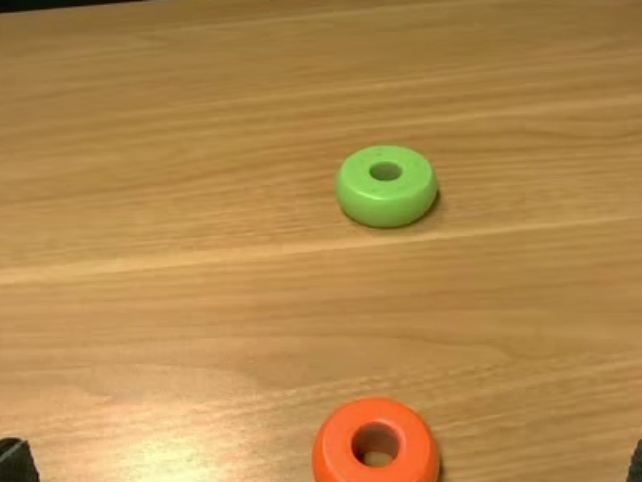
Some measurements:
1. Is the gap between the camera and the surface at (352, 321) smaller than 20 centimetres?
No.
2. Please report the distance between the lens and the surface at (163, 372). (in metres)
The camera is 0.259 metres from the surface at (163, 372).
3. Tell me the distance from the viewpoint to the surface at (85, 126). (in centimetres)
Maybe 41.2 centimetres.
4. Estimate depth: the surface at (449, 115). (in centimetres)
Close to 39.7 centimetres.
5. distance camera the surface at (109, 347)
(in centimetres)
About 27.1 centimetres from the camera.
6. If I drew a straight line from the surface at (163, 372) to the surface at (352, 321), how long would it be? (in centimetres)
The distance is about 8.3 centimetres.
